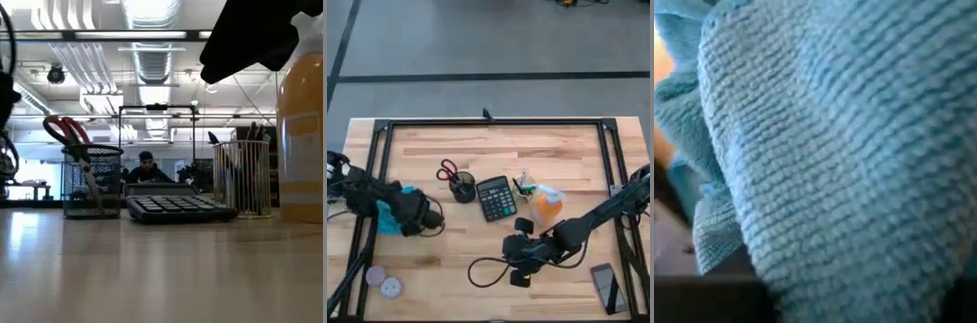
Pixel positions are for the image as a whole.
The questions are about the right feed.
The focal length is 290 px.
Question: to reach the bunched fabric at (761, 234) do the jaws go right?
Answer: Nope

